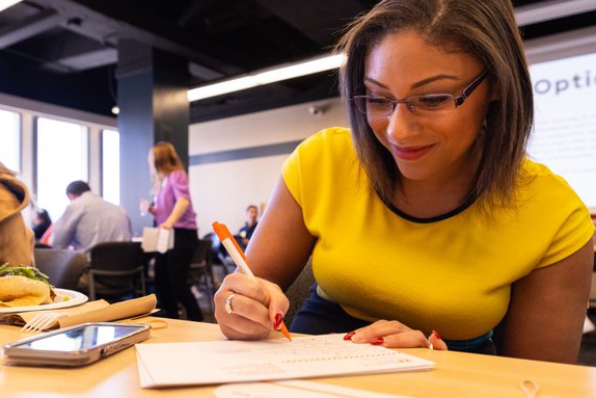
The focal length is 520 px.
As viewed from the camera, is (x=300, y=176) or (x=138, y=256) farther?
(x=138, y=256)

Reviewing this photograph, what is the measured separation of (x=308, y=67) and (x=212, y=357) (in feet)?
17.3

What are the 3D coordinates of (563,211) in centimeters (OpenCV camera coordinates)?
(49, 3, 101)

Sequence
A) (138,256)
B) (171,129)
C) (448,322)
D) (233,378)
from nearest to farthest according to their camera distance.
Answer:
(233,378) → (448,322) → (138,256) → (171,129)

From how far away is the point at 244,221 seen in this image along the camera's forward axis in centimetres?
838

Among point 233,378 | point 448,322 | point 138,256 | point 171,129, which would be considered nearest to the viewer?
point 233,378

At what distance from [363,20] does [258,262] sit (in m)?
0.56

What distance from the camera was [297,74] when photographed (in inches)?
228

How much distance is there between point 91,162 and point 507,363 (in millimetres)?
8820

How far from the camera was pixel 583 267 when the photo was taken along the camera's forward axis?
101cm

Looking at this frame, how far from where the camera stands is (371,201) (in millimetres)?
1108

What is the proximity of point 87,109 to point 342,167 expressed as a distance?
7.76 meters

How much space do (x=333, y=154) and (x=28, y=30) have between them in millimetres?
5615

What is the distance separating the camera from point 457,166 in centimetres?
111

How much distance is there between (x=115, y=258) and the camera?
12.9 ft

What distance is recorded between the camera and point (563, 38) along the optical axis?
577cm

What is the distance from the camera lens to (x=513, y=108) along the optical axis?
40.0 inches

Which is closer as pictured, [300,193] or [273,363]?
[273,363]

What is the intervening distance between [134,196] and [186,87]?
1445mm

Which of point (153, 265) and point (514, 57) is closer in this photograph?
point (514, 57)

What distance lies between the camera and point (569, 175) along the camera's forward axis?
18.5ft

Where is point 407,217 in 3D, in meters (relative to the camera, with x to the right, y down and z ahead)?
(0.21, 0.04, 1.06)

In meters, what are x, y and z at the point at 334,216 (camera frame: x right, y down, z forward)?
(0.07, 0.04, 1.11)
